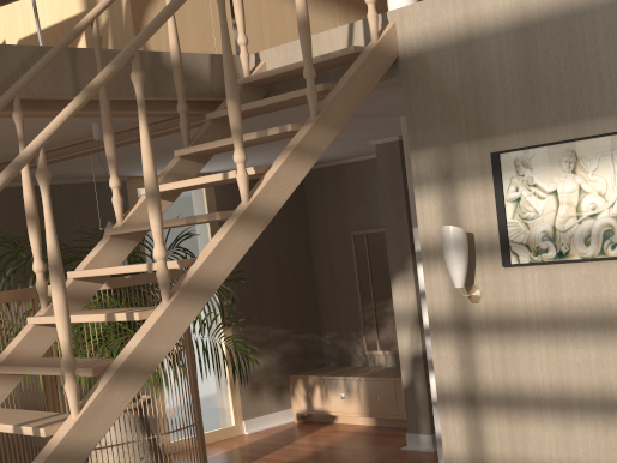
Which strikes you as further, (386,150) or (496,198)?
(386,150)

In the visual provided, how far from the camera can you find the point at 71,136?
6.50 metres

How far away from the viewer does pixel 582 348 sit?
4221 millimetres

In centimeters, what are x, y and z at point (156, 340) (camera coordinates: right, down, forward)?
(-55, 39, 389)

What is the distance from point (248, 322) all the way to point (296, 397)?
0.84 meters

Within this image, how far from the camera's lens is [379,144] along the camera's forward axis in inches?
321

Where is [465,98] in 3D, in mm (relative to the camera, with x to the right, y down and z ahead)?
(677, -569, 4583)

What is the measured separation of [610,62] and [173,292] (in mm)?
1872

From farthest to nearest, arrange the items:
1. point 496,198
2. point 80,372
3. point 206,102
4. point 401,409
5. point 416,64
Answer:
point 401,409 > point 206,102 > point 416,64 > point 496,198 > point 80,372

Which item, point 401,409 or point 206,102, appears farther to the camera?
point 401,409

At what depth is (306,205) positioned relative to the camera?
10466mm

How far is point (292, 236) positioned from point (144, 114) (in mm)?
6395

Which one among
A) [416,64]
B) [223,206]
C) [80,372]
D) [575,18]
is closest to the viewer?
[80,372]

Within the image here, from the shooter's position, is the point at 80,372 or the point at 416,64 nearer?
the point at 80,372

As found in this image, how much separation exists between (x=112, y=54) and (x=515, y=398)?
246cm

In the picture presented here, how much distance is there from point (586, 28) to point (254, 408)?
21.1 ft

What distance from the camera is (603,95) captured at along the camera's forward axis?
4069 millimetres

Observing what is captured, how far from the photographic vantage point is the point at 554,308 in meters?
4.32

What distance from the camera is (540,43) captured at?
14.0ft

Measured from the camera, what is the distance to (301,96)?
476cm

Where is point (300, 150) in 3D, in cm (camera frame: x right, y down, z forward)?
(-3, -33, 442)

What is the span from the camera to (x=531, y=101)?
433 cm

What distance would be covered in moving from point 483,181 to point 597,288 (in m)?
0.71
